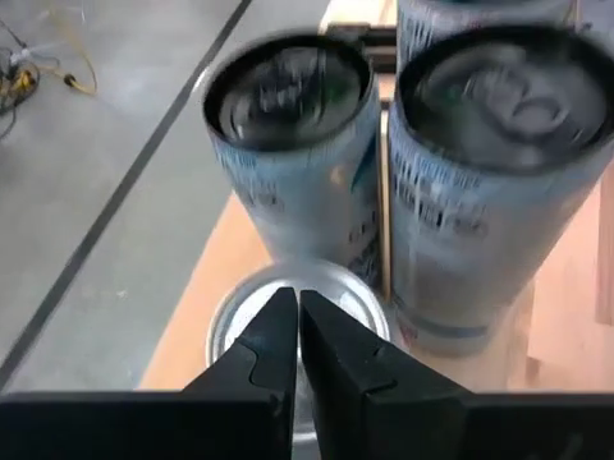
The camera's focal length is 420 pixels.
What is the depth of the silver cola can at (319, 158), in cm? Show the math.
Real size ≈ 5.1 cm
Edge pixels: (217, 158), (376, 159)
Size in pixels = √((376 − 217)² + (159 − 158)²) = 159 px
Depth = focal length × real size ÷ size in pixels = 420 × 5.1 ÷ 159 = 13.5 cm
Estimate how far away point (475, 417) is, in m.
0.04
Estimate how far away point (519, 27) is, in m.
0.11
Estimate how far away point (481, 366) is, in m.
0.21
